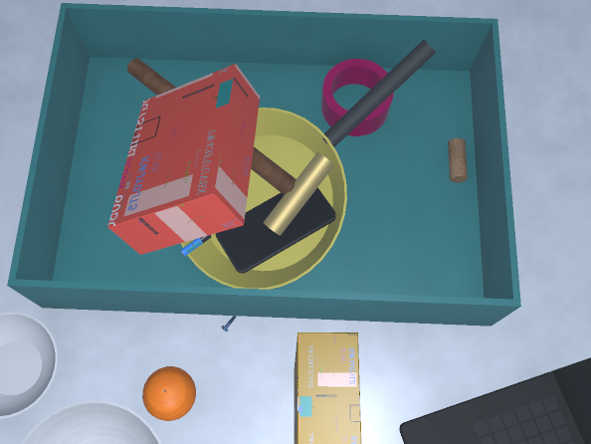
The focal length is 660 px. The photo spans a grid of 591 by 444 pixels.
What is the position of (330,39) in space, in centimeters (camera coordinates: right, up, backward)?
(5.1, 26.2, -95.5)

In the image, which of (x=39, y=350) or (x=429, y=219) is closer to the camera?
(x=39, y=350)

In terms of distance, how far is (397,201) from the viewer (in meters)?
0.94

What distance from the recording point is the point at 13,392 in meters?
0.85

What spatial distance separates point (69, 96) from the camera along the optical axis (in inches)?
36.78

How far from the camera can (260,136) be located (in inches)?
35.98

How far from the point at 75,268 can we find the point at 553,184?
684mm

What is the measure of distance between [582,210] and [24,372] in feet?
2.59

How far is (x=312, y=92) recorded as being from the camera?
3.288ft

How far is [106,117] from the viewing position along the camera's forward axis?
38.68 inches

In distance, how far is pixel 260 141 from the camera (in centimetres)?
91.3

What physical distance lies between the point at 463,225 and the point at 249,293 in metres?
0.34

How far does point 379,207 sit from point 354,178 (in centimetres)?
5.6

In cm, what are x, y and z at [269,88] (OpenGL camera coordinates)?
(-4.0, 20.2, -100.3)

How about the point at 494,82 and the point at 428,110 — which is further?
the point at 428,110

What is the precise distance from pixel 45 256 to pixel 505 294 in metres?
0.59

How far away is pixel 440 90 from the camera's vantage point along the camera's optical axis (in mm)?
1006

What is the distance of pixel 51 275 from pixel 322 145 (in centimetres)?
40.4

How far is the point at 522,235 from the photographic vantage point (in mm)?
932

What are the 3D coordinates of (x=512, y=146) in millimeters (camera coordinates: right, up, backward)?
(319, 110, -979)
